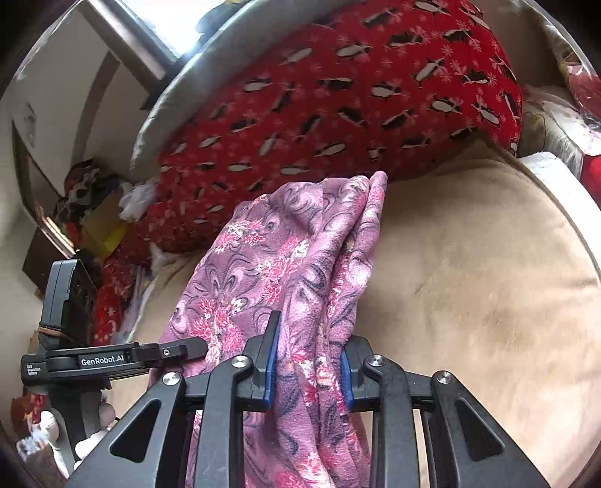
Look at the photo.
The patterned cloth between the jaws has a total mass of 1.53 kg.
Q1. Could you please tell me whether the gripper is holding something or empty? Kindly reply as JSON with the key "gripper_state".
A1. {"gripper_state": "holding something"}

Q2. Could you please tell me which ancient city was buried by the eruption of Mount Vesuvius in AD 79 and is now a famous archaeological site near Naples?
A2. Pompeii was buried by the eruption of Mount Vesuvius in AD 79.

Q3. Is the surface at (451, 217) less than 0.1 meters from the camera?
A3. no

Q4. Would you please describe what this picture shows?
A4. A black gripper with blue-edged jaws holds up a purple floral cloth in front of a beige padded surface and a red fabric item printed with penguins, in a cluttered room.

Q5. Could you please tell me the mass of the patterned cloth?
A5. 1.53 kg

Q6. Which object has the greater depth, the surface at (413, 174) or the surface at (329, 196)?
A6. The surface at (413, 174) is farther.

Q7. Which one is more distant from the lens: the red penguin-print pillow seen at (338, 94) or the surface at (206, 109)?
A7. It would be the surface at (206, 109).

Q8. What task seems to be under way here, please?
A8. Picking up or handling fabric

